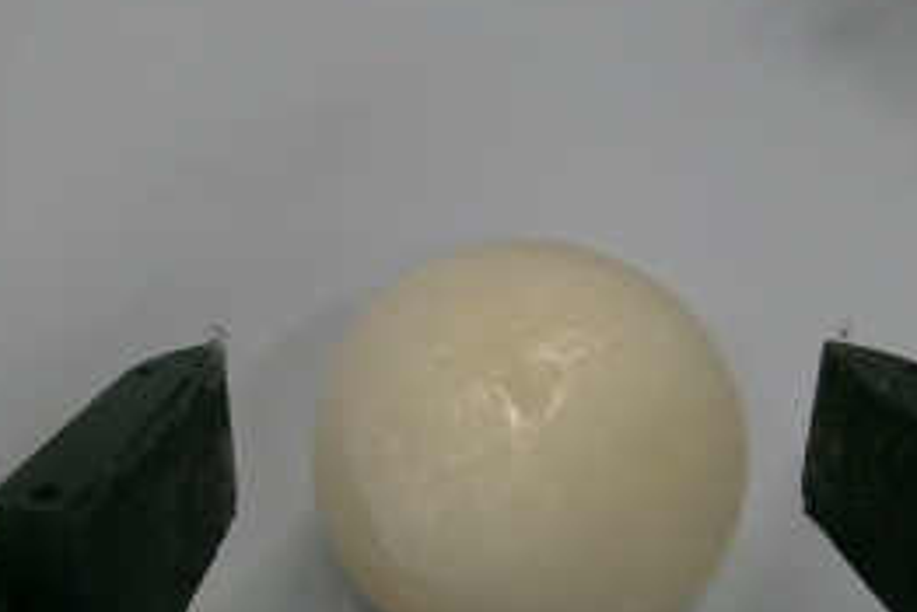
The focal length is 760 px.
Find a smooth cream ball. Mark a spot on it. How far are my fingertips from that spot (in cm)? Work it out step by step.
Where the fingertips would meet: pixel (506, 393), depth ≈ 11.4 cm
Smooth cream ball: pixel (530, 438), depth ≈ 10.9 cm
Forward = object depth - fingertip depth = 10.9 - 11.4 = -0.5 cm
Right of the fingertips ≈ 0.3 cm
Down from the fingertips ≈ 0.6 cm
Distance = sqrt(forward^2 + right^2 + down^2) = sqrt((-0.5)^2 + 0.3^2 + 0.6^2) = 0.8 cm
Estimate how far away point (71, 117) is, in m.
0.179
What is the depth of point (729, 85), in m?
0.190
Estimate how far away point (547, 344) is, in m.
0.116
